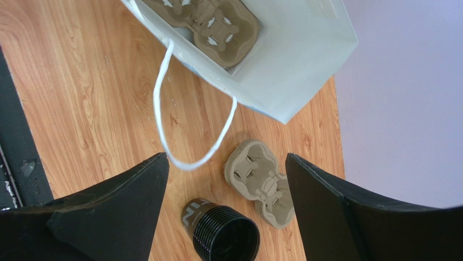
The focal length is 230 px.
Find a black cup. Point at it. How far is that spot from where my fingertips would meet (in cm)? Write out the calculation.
Where the fingertips would meet: pixel (227, 156), depth ≈ 14.9 cm
Black cup: pixel (235, 232), depth ≈ 39.3 cm
Ahead = object depth − fingertip depth = 39.3 − 14.9 = 24.4 cm
Right of the fingertips ≈ 1.3 cm
Down from the fingertips ≈ 15.7 cm
Distance = √(ahead² + right² + down²) = √(24.4² + 1.3² + 15.7²) = 29.0 cm
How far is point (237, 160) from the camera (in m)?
0.433
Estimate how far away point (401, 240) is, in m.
0.054
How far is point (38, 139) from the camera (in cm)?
32.5
